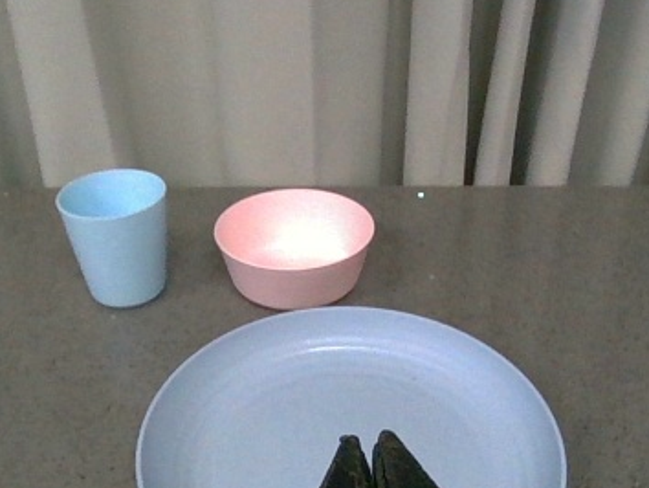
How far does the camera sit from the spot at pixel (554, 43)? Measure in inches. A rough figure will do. Relative to the camera, the spot at pixel (554, 43) sits at a depth of 25 in.
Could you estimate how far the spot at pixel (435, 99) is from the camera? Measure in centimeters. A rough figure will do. From the lens, the spot at pixel (435, 99) is about 66 cm away.
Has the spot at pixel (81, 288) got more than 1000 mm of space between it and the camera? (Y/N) N
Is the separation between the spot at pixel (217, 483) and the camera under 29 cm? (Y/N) N
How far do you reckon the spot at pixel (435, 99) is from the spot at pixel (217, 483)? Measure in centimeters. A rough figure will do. The spot at pixel (217, 483) lies at a distance from the spot at pixel (435, 99) of about 41 cm.
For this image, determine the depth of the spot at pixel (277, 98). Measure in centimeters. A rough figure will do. The range from the camera to the spot at pixel (277, 98) is 66 cm.
